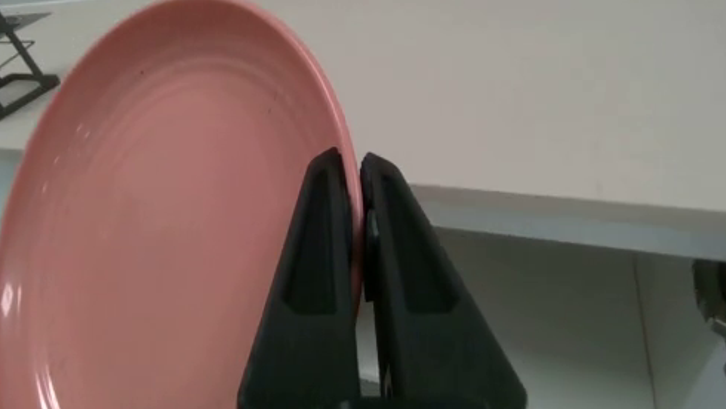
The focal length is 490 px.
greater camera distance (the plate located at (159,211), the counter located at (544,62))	The counter
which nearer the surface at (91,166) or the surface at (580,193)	The surface at (91,166)
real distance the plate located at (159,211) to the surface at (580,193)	10.8 inches
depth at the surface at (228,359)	5.6 inches
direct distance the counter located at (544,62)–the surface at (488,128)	5.2 inches
